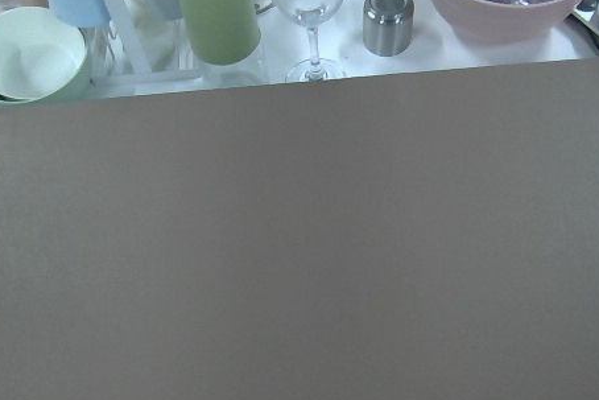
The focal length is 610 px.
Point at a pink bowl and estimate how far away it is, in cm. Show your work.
Position in the image: (492, 21)
Edge pixels: (436, 7), (574, 7)
Size in the image = 574 - 436 = 138 px
Physical size: about 13.9 cm
Depth = focal length * physical size / size in the image = 610 * 13.9 / 138 = 61.4 cm
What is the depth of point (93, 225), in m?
0.54
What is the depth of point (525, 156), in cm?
53.5
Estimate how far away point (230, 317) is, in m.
0.49
